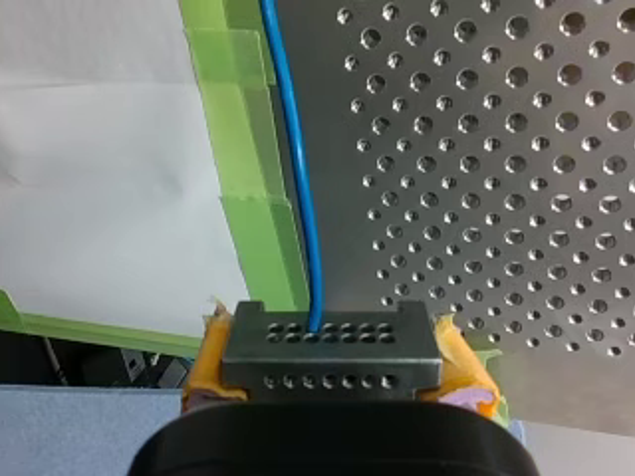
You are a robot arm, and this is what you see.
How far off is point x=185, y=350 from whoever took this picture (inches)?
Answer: about 18.0 in
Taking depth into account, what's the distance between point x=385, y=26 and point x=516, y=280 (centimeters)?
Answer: about 14.4 cm
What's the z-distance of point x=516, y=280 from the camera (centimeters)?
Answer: about 30.9 cm
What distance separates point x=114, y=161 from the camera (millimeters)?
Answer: about 364 mm
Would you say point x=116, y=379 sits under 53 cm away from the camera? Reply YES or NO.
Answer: NO
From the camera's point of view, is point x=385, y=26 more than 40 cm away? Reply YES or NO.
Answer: NO
